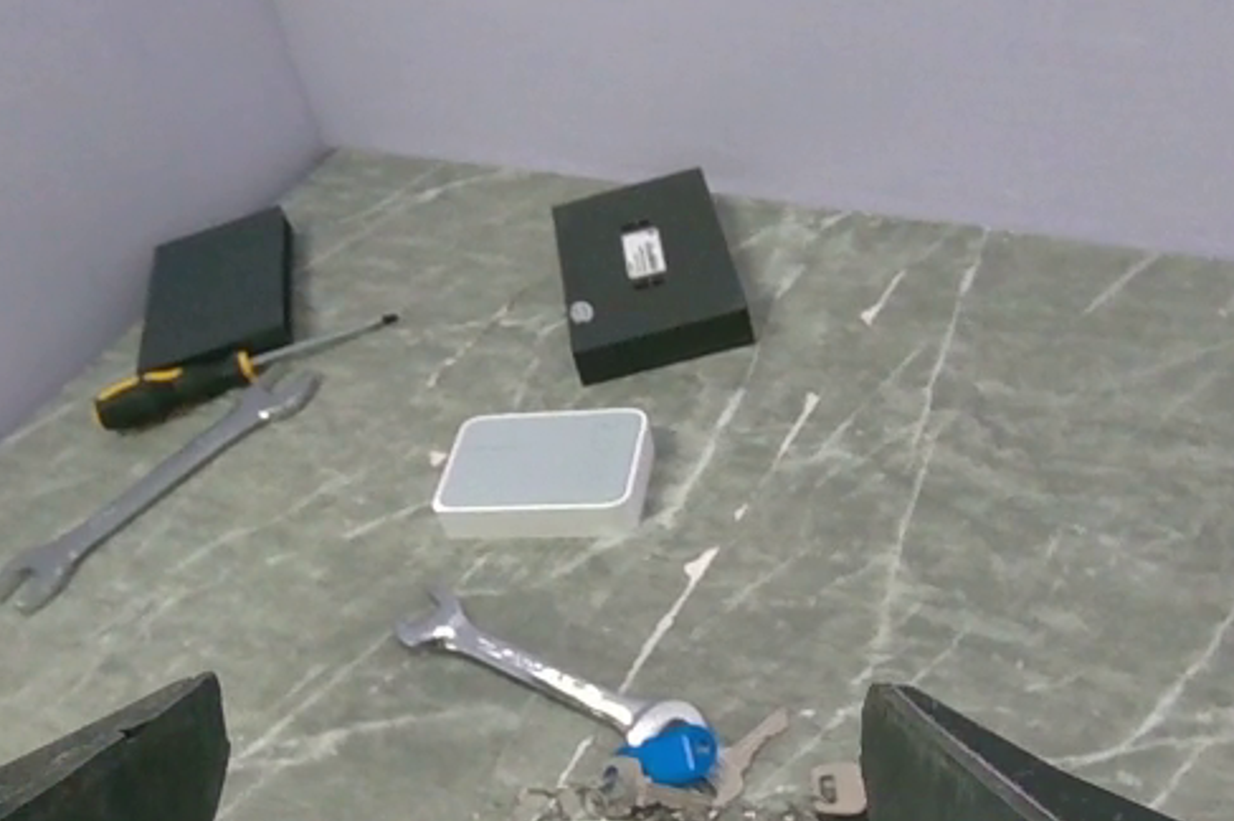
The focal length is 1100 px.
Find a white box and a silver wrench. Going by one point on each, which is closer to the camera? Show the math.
White box: at (548, 472), depth ≈ 55.7 cm
Silver wrench: at (34, 576), depth ≈ 63.1 cm
Compare the depths: 55.7 < 63.1
Closer to the camera: white box
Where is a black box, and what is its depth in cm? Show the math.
Position in the image: (652, 285)
Opposite edges: (565, 296), (727, 255)
Apparent size = √((727 - 565)² + (296 - 255)²) = 167 px
True size ≈ 9.7 cm
Depth = focal length · true size / apparent size = 1100 · 9.7 / 167 = 63.9 cm
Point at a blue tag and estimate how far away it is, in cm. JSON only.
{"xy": [675, 758], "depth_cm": 44.5}
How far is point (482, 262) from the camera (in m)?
0.739
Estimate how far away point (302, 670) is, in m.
0.539
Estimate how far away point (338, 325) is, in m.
0.731
